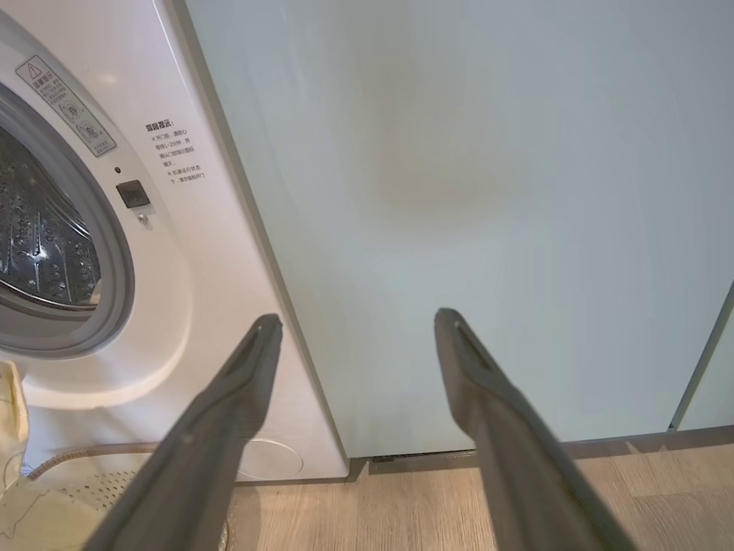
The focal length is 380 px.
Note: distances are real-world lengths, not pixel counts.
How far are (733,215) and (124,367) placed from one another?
2.122 ft

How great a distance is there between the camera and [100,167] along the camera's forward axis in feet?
1.002

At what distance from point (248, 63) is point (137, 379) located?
1.310 ft

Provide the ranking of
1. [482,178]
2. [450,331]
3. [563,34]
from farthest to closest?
[482,178] → [563,34] → [450,331]

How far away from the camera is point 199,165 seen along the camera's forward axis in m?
0.283

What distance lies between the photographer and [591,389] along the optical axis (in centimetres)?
42.7

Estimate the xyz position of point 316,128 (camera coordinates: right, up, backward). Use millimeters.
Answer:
(-37, 106, -267)

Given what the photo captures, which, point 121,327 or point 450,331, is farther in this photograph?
point 121,327

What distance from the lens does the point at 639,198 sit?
298 mm

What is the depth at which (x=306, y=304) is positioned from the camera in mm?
358

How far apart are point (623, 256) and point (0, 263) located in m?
0.686

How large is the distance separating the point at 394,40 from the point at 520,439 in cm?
24.7

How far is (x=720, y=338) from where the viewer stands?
15.11 inches

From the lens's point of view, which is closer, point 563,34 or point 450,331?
point 450,331

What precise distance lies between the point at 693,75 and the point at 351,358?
1.198 ft

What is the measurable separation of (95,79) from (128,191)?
95mm

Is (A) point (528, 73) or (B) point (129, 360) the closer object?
(A) point (528, 73)

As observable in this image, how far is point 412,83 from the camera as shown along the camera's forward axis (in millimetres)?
250

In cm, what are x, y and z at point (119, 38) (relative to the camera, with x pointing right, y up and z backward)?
(-16.4, 15.7, -23.5)

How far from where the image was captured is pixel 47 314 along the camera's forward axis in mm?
451

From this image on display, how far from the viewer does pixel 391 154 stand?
277mm

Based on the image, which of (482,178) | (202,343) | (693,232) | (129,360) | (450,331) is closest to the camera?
(450,331)

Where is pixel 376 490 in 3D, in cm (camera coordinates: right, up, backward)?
(1.4, -32.0, -54.9)
